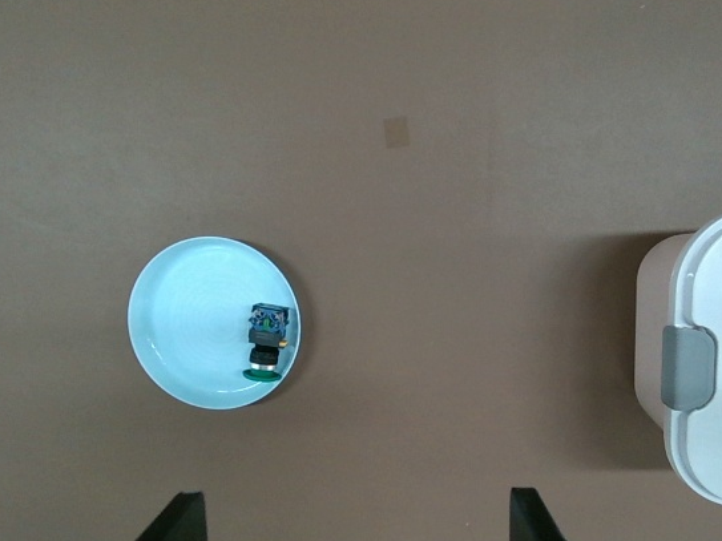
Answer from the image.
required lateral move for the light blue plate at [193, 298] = left
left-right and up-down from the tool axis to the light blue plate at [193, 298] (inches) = left: 8.1 and up: 1.4
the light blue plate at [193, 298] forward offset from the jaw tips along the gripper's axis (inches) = 15.4
